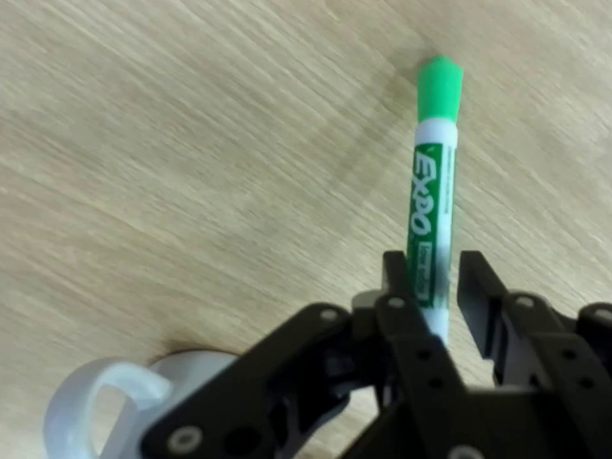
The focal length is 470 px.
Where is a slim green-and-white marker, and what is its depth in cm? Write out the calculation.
Location: (440, 75)
Edges: (410, 197), (452, 200)
Span in the image = sqrt((452 - 410)**2 + (200 - 197)**2) = 42 px
Actual span ~ 1.5 cm
Distance from the camera = focal length * actual span / span in the image = 470 * 1.5 / 42 = 16.8 cm
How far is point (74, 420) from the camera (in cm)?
17.7
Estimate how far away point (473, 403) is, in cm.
8.8
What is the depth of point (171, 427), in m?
0.083
